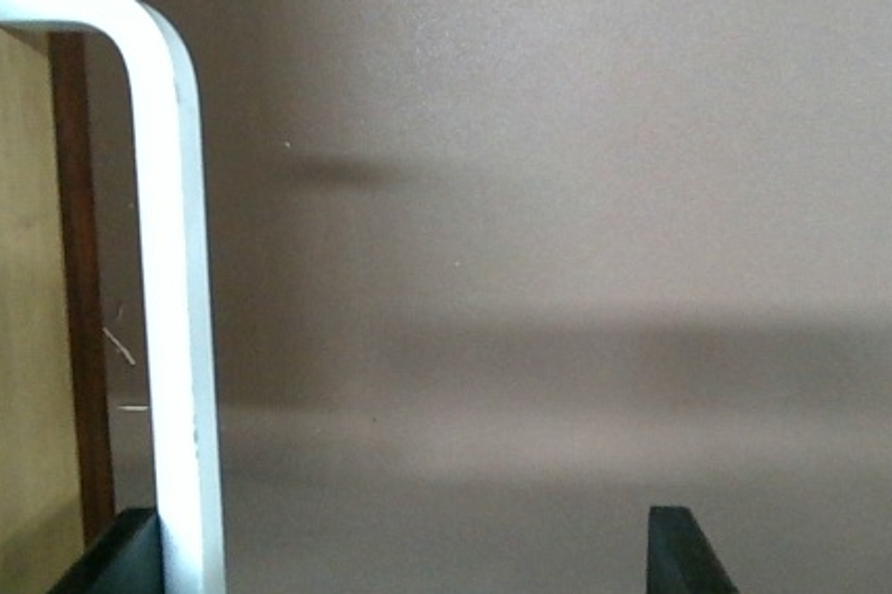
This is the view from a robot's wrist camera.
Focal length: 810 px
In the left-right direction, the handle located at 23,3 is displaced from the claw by 6.2 cm to the left.
